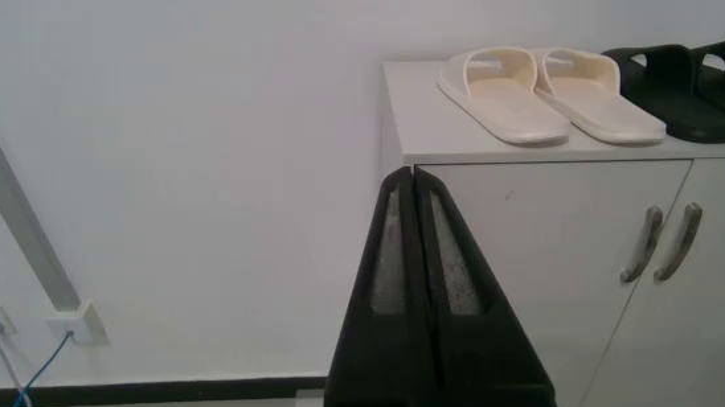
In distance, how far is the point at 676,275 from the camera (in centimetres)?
39.7

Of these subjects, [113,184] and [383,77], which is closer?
[383,77]

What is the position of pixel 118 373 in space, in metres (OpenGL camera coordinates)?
(-0.459, -0.320, -0.824)

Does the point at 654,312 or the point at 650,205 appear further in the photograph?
the point at 654,312

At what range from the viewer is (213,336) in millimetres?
779

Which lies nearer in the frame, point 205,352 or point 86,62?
point 86,62

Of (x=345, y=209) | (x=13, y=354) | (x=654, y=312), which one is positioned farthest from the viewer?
(x=13, y=354)

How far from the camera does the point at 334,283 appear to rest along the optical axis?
719mm

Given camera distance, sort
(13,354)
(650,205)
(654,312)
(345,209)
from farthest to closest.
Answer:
(13,354) > (345,209) > (654,312) > (650,205)

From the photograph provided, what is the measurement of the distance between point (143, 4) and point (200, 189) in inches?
9.47

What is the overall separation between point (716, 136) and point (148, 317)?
2.645 feet

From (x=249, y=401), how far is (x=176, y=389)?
140 mm

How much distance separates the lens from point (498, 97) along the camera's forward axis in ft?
1.223

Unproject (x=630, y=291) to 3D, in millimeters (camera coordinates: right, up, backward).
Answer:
(259, -85, -407)

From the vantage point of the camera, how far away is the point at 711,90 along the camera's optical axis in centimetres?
38.0

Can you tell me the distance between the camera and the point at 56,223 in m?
0.636

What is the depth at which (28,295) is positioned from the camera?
70.7 cm

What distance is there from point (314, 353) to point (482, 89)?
61.0 centimetres

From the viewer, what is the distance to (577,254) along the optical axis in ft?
1.231

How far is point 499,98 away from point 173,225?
498 mm

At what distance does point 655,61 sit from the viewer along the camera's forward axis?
408mm

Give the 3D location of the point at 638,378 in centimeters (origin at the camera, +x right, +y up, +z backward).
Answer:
(32.2, -20.5, -49.0)

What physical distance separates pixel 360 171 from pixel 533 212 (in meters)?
0.300
